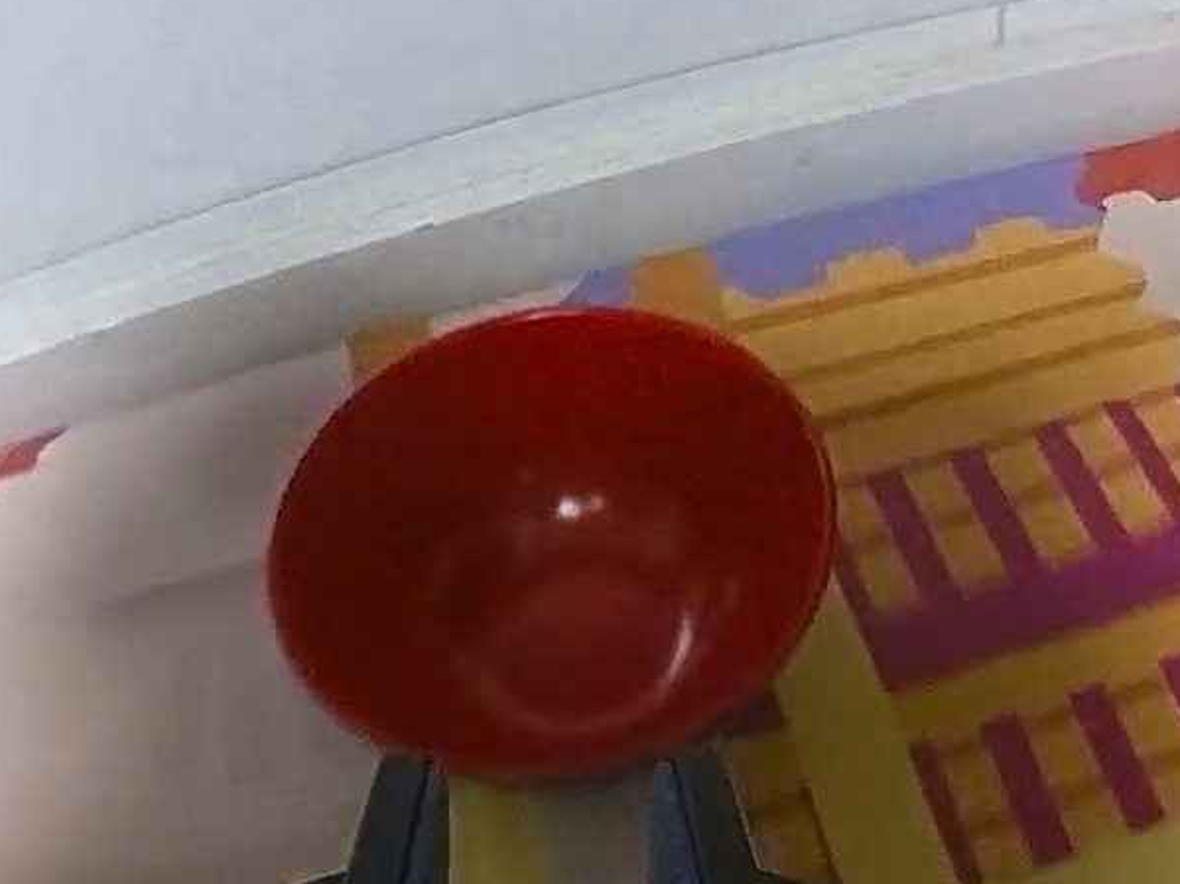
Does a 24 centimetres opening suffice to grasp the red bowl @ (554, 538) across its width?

Yep

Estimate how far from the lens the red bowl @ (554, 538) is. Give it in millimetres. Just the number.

301

